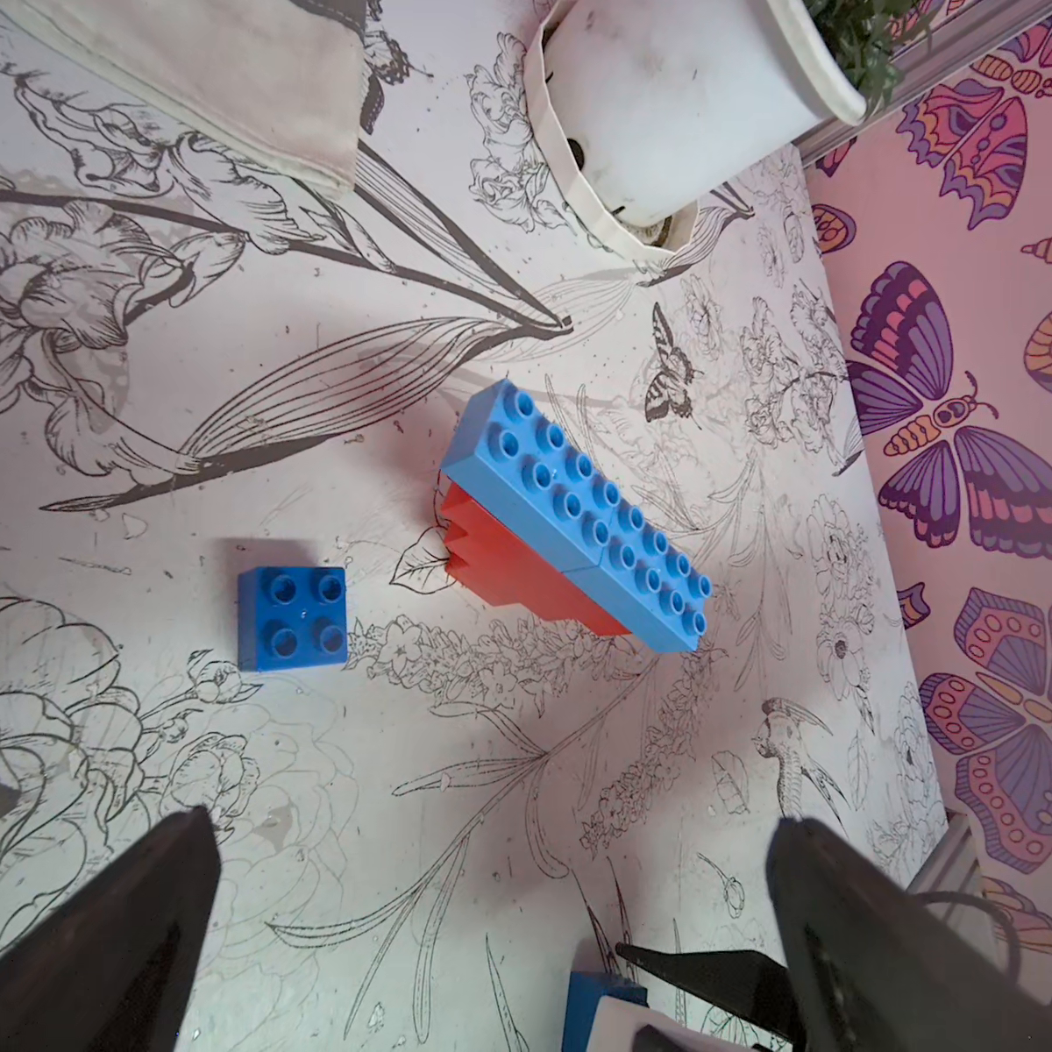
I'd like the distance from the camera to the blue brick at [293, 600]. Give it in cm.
I'd say 19.3 centimetres.
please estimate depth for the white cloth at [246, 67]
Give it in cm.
It's roughly 24.0 centimetres from the lens.
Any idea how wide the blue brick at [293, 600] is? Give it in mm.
Probably around 34 millimetres.
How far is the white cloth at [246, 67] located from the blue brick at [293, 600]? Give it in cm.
Around 20.5 centimetres.
